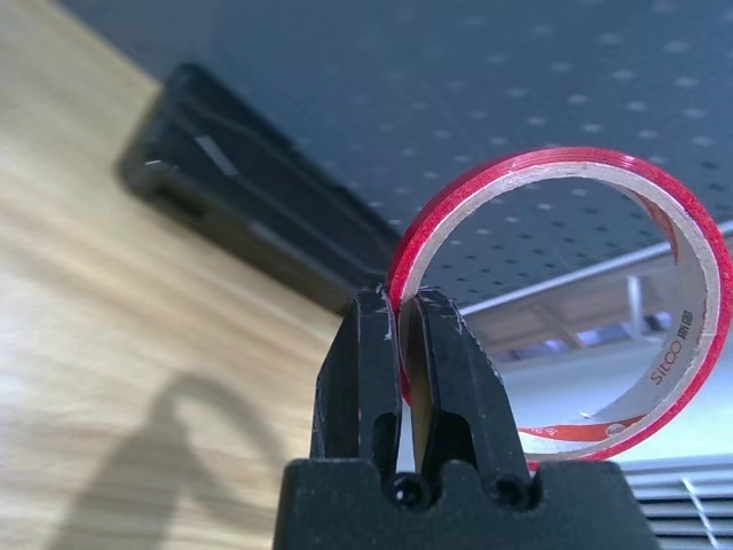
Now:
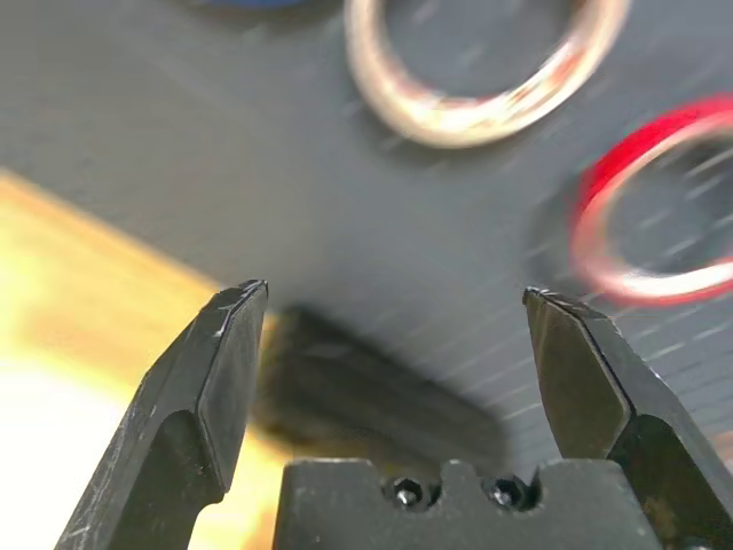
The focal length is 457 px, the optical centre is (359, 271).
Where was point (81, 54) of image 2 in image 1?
out of view
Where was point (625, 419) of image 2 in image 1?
on the gripper
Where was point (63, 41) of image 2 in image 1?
out of view
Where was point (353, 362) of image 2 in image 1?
[257, 149]
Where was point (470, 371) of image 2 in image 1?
[377, 182]
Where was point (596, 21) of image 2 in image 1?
out of view
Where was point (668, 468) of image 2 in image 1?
on the gripper
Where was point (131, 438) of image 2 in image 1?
on the gripper
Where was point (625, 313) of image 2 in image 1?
[535, 122]
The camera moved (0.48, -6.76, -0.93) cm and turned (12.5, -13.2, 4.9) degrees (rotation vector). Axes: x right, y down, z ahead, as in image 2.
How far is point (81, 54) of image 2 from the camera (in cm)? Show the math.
In image 1: out of view, so can't triangulate
Estimated depth ≈ 20.6 cm
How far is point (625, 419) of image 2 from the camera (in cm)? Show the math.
In image 1: it moves with the camera, so can't triangulate
Estimated depth ≈ 7.6 cm
